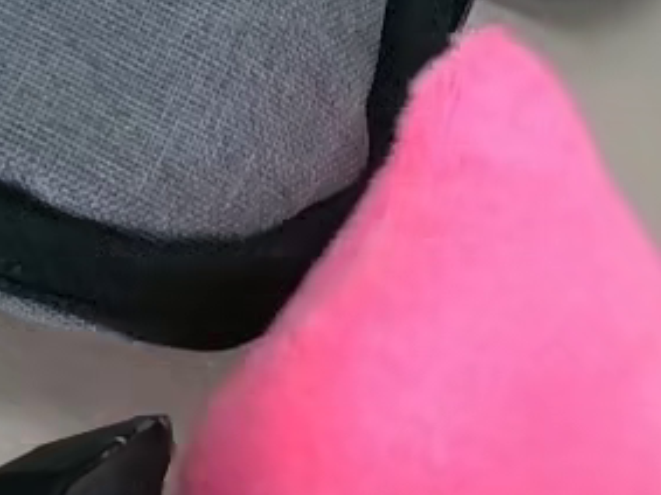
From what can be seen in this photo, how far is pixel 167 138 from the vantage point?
0.10m

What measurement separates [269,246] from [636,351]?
1.74 inches

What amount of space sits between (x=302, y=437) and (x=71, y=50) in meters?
0.05

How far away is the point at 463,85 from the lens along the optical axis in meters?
0.11

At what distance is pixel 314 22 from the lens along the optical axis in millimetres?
115

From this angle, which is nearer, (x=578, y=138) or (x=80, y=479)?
(x=80, y=479)

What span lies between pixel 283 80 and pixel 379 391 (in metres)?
0.05

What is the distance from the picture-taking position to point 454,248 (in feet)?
0.28

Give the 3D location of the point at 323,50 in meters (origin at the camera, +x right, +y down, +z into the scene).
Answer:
(-0.001, -0.024, 0.115)

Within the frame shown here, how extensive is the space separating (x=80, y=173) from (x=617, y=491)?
0.07 meters

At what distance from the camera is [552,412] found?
0.08 meters

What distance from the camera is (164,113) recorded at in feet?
0.34

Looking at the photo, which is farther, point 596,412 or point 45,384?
point 45,384

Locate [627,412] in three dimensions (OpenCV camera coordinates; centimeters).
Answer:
(2.9, 1.6, 8.5)

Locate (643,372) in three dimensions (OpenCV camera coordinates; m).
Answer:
(0.031, 0.012, 0.087)

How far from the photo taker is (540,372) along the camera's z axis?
0.08 meters

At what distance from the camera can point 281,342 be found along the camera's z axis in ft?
0.29

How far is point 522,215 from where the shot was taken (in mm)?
90

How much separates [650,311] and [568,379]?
14 mm

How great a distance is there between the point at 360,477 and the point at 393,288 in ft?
0.06
